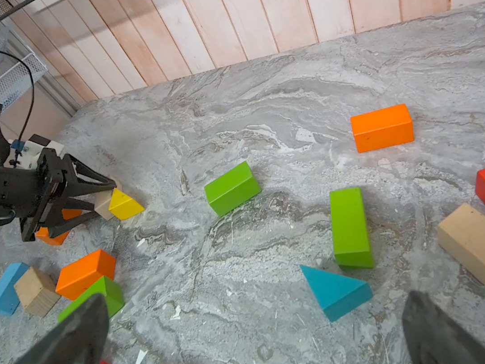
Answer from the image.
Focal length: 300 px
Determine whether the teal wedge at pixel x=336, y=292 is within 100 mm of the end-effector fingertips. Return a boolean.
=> False
